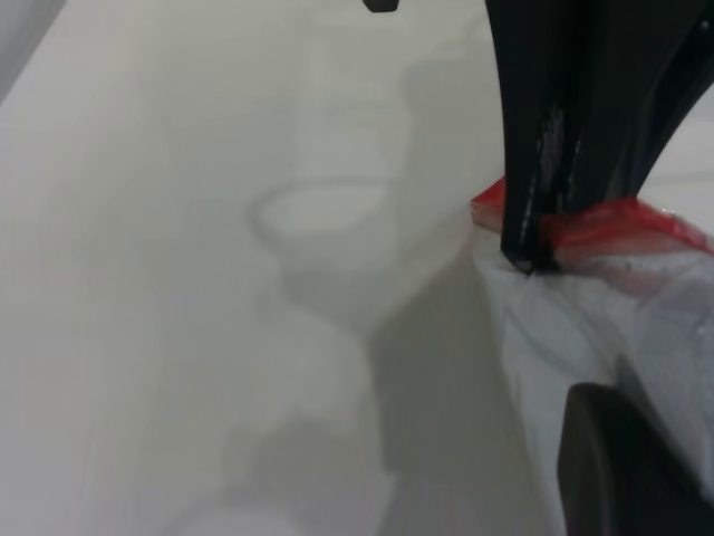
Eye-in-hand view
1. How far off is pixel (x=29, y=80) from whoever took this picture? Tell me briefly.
That's 15.2 in.
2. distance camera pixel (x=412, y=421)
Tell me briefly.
The camera is 11.0 in from pixel (x=412, y=421).
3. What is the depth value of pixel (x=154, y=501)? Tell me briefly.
Somewhere near 10.1 in.
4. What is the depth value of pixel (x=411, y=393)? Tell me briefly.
Looks like 11.3 in.
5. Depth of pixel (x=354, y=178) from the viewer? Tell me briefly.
Around 14.0 in.
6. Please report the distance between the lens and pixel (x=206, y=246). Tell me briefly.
I'd say 12.8 in.
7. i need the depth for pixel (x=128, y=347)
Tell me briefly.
It's 11.5 in away.
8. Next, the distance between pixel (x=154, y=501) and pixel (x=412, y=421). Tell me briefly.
Close to 4.1 in.
